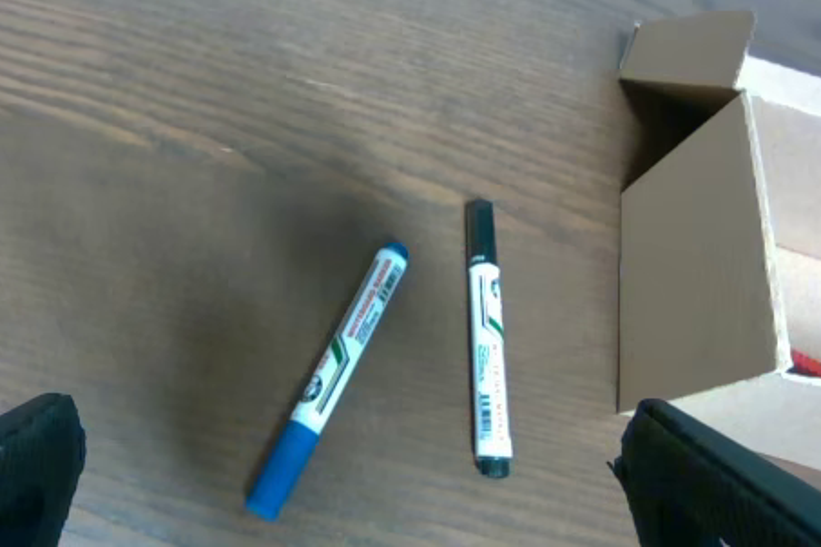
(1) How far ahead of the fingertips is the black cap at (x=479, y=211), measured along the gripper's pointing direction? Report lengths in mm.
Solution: 221mm
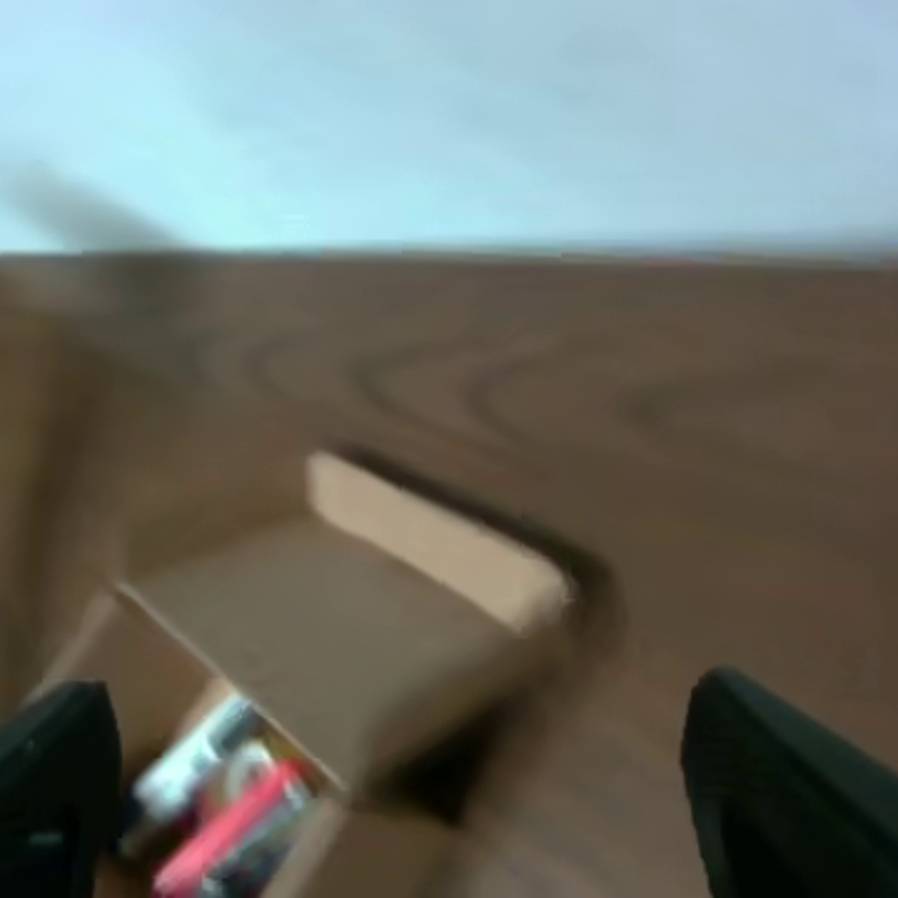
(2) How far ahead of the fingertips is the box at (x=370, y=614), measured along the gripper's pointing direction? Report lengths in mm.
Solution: 281mm
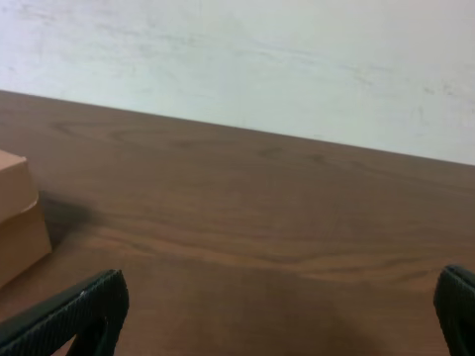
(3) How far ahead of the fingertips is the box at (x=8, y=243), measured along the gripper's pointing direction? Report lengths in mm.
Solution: 132mm
